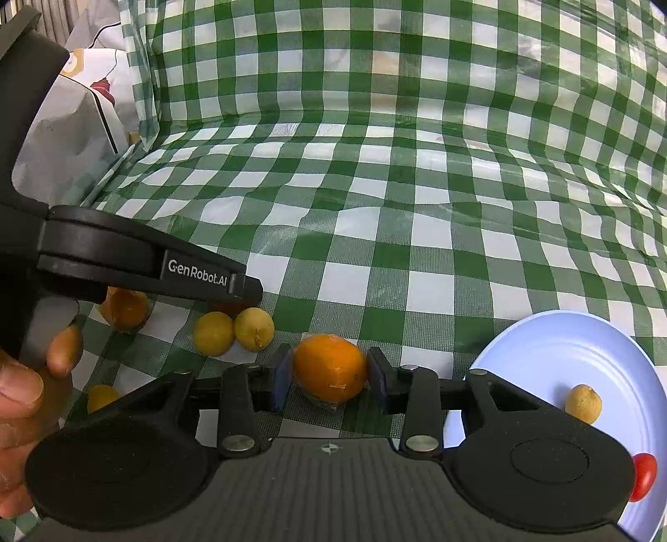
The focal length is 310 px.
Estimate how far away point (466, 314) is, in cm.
19.2
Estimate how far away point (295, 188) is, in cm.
28.0
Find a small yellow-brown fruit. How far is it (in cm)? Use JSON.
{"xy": [582, 403], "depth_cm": 12.6}
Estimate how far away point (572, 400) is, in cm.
13.3
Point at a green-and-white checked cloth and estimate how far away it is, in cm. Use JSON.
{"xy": [422, 176], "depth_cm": 29.0}
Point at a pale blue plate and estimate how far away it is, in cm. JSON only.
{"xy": [550, 352], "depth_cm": 16.2}
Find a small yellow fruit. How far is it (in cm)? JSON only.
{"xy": [253, 326], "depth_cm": 18.3}
